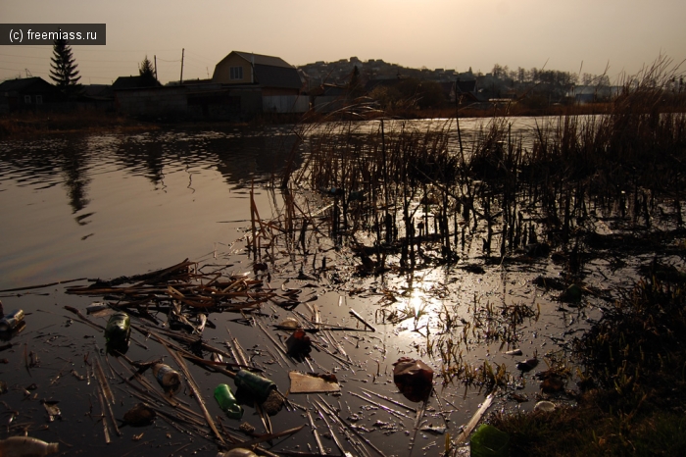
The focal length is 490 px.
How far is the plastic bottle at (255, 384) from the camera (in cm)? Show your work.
Endpoints: (236, 372), (269, 395)
Physical size ~ 21.5 cm
Size in the image = sqrt((269 - 236)**2 + (395 - 372)**2) = 40 px
Depth = focal length * physical size / size in the image = 490 * 21.5 / 40 = 263.4 cm
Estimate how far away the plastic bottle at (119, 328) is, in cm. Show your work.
Endpoints: (116, 312), (116, 343)
Physical size ~ 20.6 cm
Size in the image = 343 - 312 = 31 px
Depth = focal length * physical size / size in the image = 490 * 20.6 / 31 = 325.6 cm
